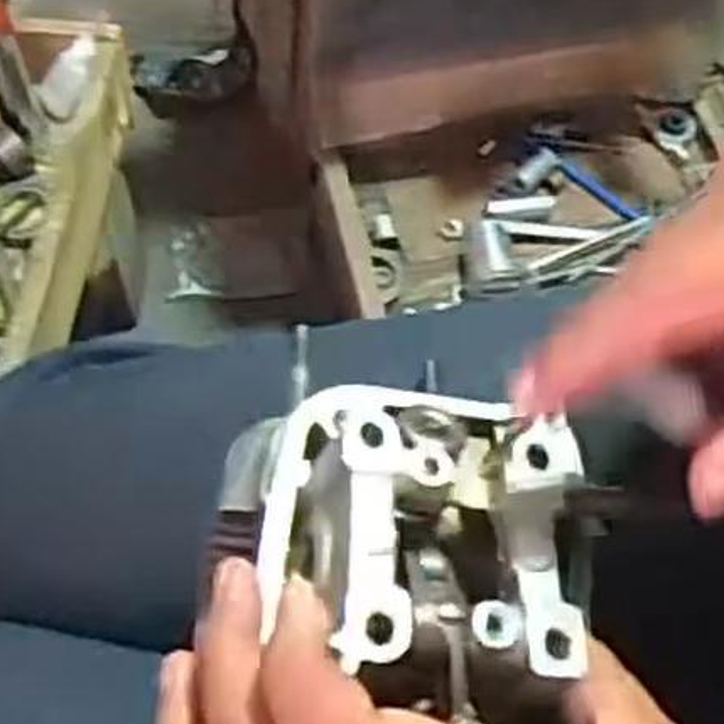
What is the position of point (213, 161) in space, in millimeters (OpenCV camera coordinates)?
(-155, -212, 1168)

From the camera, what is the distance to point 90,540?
47.6 centimetres

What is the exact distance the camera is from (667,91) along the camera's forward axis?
2.879 feet

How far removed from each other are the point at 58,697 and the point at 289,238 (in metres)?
0.755

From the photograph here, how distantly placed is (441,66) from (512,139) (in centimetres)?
11.3

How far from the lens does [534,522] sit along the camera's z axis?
1.040 ft

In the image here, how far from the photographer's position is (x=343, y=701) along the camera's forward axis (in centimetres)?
26.9

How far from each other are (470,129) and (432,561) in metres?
0.632

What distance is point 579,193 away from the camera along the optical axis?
2.887ft

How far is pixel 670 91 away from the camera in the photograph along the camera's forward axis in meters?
0.878

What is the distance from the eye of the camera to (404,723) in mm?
270

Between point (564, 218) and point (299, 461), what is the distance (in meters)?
0.574

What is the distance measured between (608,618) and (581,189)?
21.79 inches

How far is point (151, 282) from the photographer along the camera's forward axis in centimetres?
105.9

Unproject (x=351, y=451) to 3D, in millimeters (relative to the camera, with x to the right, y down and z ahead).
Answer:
(-2, 23, 313)

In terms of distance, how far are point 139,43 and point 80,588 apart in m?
0.838

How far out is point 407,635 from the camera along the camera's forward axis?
28.9 cm

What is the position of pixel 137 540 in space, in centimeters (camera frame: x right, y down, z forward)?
(-9.0, 7.0, 47.9)
